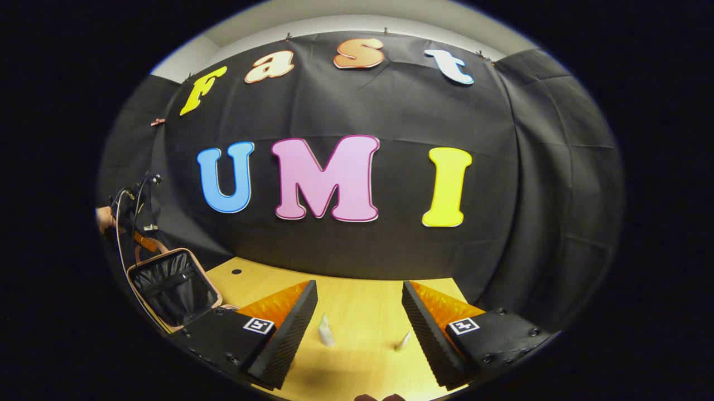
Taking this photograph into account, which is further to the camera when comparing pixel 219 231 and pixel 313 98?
pixel 219 231

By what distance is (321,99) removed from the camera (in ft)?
1.694

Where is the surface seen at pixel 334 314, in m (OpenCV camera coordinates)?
(-0.077, 0.415, 0.487)

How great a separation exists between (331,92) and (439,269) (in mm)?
889

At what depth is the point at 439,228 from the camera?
598 mm

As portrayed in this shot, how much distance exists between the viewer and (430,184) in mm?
561

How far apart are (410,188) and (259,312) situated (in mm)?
561

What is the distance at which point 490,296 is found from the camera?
0.596 meters

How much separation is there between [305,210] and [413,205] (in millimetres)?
373

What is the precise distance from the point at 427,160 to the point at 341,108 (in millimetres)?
353

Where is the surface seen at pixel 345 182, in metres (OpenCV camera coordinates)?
(-0.041, -0.084, 0.578)

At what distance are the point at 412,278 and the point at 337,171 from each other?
1.896 feet

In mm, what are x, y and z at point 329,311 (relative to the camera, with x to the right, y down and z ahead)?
(-98, 411, 502)

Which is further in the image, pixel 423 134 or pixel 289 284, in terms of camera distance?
pixel 289 284

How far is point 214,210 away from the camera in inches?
25.04

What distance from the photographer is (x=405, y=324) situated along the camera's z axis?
1.410 feet

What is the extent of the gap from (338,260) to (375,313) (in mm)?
276

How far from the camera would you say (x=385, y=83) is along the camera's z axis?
492 millimetres

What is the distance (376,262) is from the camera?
0.662m

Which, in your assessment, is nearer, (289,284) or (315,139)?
(315,139)

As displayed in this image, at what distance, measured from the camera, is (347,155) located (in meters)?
0.554
